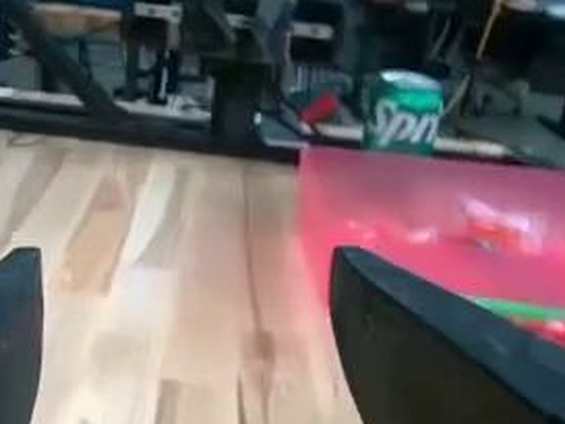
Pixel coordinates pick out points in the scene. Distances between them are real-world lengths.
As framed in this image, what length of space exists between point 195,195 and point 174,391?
0.293 metres

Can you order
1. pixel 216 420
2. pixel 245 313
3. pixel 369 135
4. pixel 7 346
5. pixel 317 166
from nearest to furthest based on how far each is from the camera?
pixel 7 346 < pixel 216 420 < pixel 245 313 < pixel 317 166 < pixel 369 135

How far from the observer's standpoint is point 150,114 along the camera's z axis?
79.6 cm

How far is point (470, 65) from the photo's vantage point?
171.51 inches

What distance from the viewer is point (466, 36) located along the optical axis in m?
4.392

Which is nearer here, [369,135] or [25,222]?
[25,222]

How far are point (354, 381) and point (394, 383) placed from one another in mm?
11

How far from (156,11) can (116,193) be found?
17.1cm

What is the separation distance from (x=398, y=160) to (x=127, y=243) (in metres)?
0.252

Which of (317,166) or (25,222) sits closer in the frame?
(25,222)

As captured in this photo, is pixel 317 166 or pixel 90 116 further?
pixel 90 116

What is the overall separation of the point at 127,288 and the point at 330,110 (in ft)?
1.359

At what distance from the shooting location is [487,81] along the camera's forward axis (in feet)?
15.091

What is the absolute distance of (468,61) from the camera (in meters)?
4.401

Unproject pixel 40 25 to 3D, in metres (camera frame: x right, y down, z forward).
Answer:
(-0.266, -0.206, 0.701)

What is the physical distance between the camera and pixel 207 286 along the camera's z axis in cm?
48.6

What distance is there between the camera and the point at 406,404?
90 millimetres

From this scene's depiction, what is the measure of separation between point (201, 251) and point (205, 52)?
0.164m

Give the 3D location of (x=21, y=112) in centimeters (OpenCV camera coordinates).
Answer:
(-30.2, -11.5, 74.1)

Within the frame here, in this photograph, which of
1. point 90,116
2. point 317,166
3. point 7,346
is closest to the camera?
point 7,346

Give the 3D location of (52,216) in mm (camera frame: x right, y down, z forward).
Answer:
(-192, 4, 544)

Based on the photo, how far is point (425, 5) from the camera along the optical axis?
4.073m

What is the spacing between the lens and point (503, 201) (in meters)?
0.643
